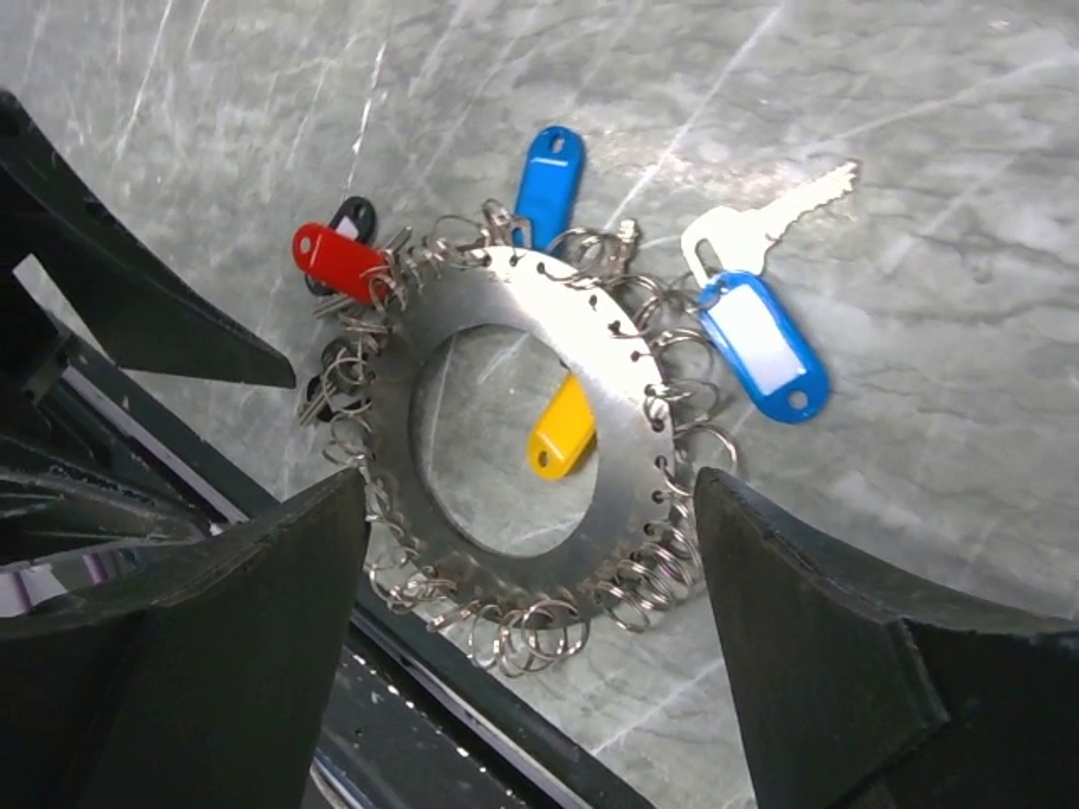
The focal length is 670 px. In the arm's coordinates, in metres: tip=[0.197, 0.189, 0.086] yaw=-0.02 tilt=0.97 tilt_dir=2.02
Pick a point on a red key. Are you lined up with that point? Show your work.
Red key: pixel (346, 265)
Spot straight below the gripper: (663, 451)
Gap right in the picture ≈ -0.135 m
Gap up in the picture ≈ 0.067 m
Picture right, in the arm's axes = (cos(yaw), sin(yaw)) = (cos(-0.02), sin(-0.02)) = (1.000, -0.020)
Picture up, in the arm's axes = (-sin(yaw), cos(yaw)) = (0.020, 1.000)
Move = gap right × picture right + gap up × picture up = -0.135 × (1.000, -0.020) + 0.067 × (0.020, 1.000) = (-0.134, 0.070) m
New position = tip + move = (0.197, 0.189) + (-0.134, 0.070) = (0.063, 0.259) m
Length of the move = √((-0.134)² + 0.070²) = 0.151 m
Lined up (within 0.02 m)? 0.151 ≥ 0.02, so no
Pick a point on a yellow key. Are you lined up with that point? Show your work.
Yellow key: pixel (563, 433)
Spot straight below the gripper: (663, 451)
Gap right in the picture ≈ -0.037 m
Gap up in the picture ≈ 0.003 m
Picture right, in the arm's axes = (cos(yaw), sin(yaw)) = (cos(-0.02), sin(-0.02)) = (1.000, -0.020)
Picture up, in the arm's axes = (-sin(yaw), cos(yaw)) = (0.020, 1.000)
Move = gap right × picture right + gap up × picture up = -0.037 × (1.000, -0.020) + 0.003 × (0.020, 1.000) = (-0.037, 0.004) m
New position = tip + move = (0.197, 0.189) + (-0.037, 0.004) = (0.160, 0.193) m
Length of the move = √((-0.037)² + 0.004²) = 0.037 m
Lined up (within 0.02 m)? 0.037 ≥ 0.02, so no
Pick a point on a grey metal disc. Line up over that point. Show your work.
Grey metal disc: pixel (511, 295)
Spot straight below the gripper: (663, 451)
Gap right in the picture ≈ -0.054 m
Gap up in the picture ≈ 0.051 m
Picture right, in the arm's axes = (cos(yaw), sin(yaw)) = (cos(-0.02), sin(-0.02)) = (1.000, -0.020)
Picture up, in the arm's axes = (-sin(yaw), cos(yaw)) = (0.020, 1.000)
Move = gap right × picture right + gap up × picture up = -0.054 × (1.000, -0.020) + 0.051 × (0.020, 1.000) = (-0.053, 0.052) m
New position = tip + move = (0.197, 0.189) + (-0.053, 0.052) = (0.144, 0.241) m
Length of the move = √((-0.053)² + 0.052²) = 0.074 m
Lined up before moving (within 0.02 m)? 0.074 ≥ 0.02, so no
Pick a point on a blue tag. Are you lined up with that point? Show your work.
Blue tag: pixel (781, 371)
Spot straight below the gripper: (663, 451)
Gap right in the picture ≈ 0.035 m
Gap up in the picture ≈ 0.026 m
Picture right, in the arm's axes = (cos(yaw), sin(yaw)) = (cos(-0.02), sin(-0.02)) = (1.000, -0.020)
Picture up, in the arm's axes = (-sin(yaw), cos(yaw)) = (0.020, 1.000)
Move = gap right × picture right + gap up × picture up = 0.035 × (1.000, -0.020) + 0.026 × (0.020, 1.000) = (0.036, 0.025) m
New position = tip + move = (0.197, 0.189) + (0.036, 0.025) = (0.233, 0.214) m
Length of the move = √(0.036² + 0.025²) = 0.044 m
Lined up (within 0.02 m)? 0.044 ≥ 0.02, so no
